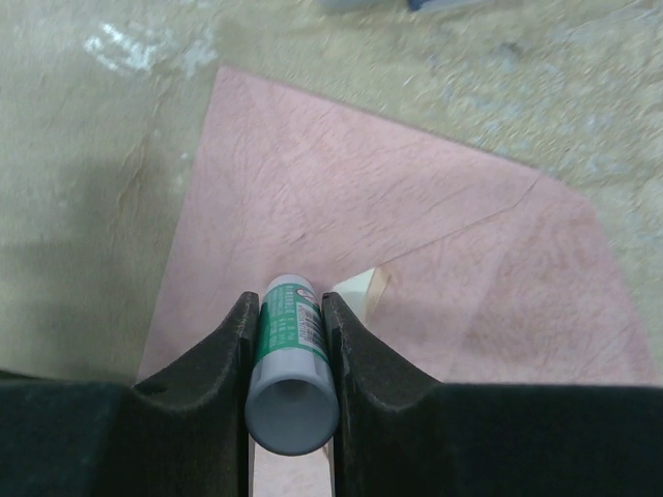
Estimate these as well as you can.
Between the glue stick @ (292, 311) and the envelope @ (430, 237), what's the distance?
About 6.0 centimeters.
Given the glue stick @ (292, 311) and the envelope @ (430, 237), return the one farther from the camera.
The envelope.
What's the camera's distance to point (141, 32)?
About 14.5 centimeters.
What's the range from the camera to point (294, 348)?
About 10.2 centimeters.
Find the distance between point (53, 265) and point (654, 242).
About 21.4 centimeters.
